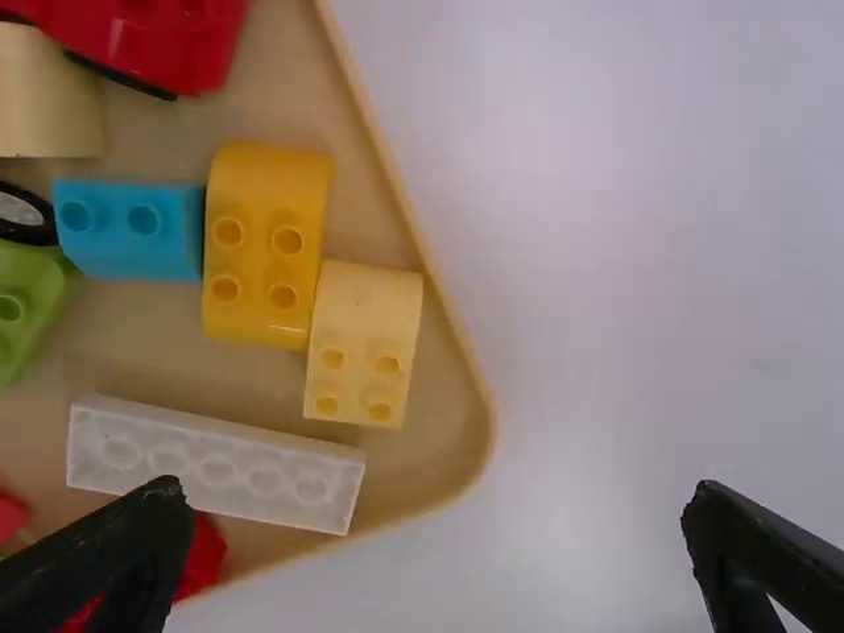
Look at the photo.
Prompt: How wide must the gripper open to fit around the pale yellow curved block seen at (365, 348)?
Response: ~0.031 m

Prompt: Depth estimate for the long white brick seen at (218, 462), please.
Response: ~0.174 m

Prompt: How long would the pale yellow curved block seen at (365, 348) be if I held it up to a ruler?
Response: ~0.050 m

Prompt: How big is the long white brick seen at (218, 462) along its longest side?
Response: ~0.097 m

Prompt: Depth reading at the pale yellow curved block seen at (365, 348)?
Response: ~0.154 m

